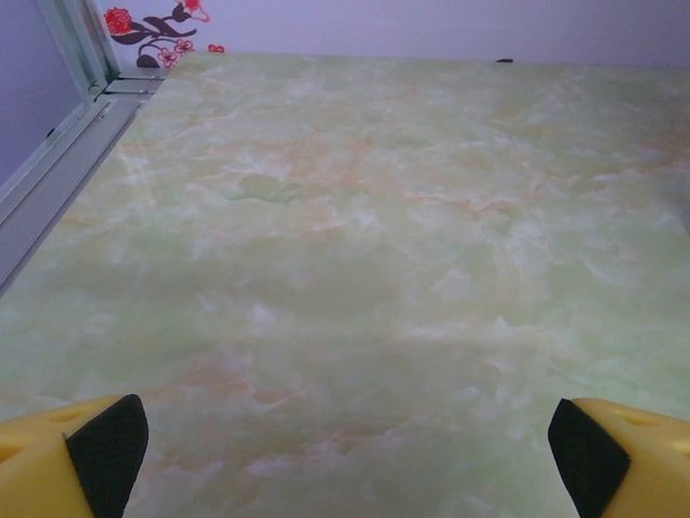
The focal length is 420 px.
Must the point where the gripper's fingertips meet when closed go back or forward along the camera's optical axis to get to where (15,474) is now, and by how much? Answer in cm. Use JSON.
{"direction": "back", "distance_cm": 3.6}

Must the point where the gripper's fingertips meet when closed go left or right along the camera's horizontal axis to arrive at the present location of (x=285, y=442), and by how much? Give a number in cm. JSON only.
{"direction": "left", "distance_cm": 2.4}

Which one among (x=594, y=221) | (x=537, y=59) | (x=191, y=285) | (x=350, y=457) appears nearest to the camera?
(x=350, y=457)

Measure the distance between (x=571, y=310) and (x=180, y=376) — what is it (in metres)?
0.188

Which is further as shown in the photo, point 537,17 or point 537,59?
point 537,59

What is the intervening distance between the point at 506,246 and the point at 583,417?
167 mm

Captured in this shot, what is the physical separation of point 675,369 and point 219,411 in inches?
7.90

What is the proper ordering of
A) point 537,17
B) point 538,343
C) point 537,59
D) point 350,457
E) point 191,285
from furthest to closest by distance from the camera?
point 537,59, point 537,17, point 191,285, point 538,343, point 350,457

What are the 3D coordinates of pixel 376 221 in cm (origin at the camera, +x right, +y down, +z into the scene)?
(1.9, -2.2, 25.2)

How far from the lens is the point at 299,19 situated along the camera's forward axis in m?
0.394

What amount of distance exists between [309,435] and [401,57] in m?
0.370

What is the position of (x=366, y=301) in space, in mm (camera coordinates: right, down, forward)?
(10, 21, 212)

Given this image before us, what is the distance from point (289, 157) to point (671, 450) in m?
0.266

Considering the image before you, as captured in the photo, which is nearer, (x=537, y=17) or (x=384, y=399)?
(x=384, y=399)

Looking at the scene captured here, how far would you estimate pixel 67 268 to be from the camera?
22.3 cm

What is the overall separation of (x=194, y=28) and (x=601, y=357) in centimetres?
42.9

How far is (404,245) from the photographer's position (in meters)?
0.239

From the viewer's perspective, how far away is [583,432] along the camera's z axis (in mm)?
83

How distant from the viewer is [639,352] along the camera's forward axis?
0.638 feet

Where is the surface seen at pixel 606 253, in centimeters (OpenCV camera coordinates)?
(14.7, -0.3, 23.7)

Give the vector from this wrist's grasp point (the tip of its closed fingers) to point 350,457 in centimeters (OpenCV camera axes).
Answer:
(0.1, 4.6, 6.6)

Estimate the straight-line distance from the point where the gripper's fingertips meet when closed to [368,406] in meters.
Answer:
0.086

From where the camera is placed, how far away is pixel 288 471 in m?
0.157

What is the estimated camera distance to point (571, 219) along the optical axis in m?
0.256

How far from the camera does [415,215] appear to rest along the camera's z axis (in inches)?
10.07

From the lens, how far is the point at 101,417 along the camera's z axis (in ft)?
0.257
